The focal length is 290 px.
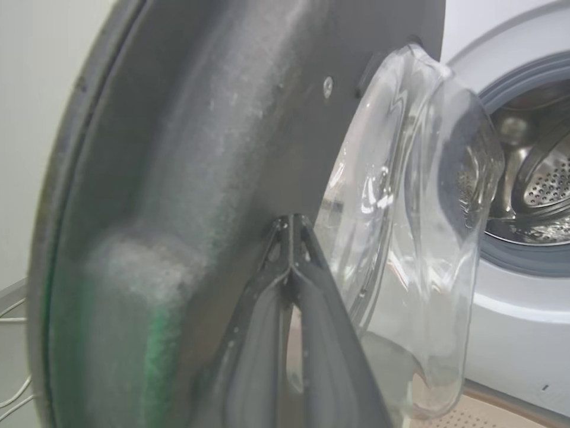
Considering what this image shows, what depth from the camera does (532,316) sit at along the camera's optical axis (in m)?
0.49

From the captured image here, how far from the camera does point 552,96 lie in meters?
0.60

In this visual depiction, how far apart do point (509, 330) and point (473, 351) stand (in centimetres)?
8.9

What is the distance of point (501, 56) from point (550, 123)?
44.4 centimetres

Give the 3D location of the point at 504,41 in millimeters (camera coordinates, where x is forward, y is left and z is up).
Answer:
(358, -294, 230)

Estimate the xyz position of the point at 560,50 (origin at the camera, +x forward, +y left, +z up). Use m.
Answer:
(0.333, -0.351, 0.209)

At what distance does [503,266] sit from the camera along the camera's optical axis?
19.17 inches

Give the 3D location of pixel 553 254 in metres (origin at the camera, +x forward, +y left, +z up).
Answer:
(0.458, -0.450, -0.068)

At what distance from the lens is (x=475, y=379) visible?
0.60 meters

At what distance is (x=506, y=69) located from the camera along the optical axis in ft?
1.22

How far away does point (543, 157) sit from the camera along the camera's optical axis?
26.87 inches

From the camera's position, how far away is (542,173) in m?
0.70

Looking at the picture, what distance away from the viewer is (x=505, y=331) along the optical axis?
0.52m

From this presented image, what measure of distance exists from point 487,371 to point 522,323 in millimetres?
155

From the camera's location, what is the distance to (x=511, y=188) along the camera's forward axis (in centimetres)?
74.9
